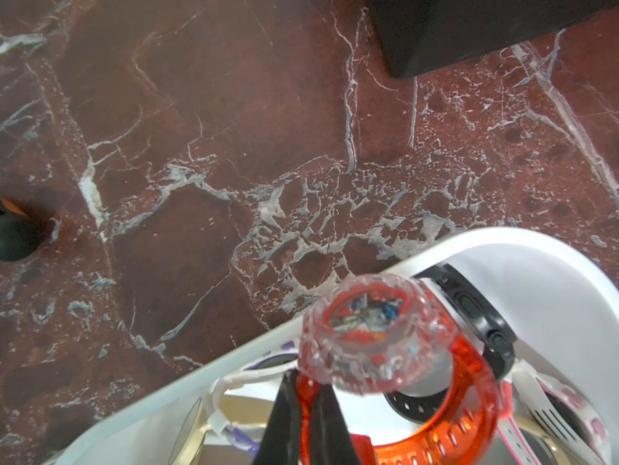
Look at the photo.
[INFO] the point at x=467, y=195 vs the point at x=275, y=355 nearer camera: the point at x=275, y=355
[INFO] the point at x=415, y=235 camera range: 16.5 centimeters
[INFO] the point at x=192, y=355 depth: 16.2 centimeters
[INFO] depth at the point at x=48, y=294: 16.7 centimeters
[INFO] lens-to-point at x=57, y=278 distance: 16.7 centimeters
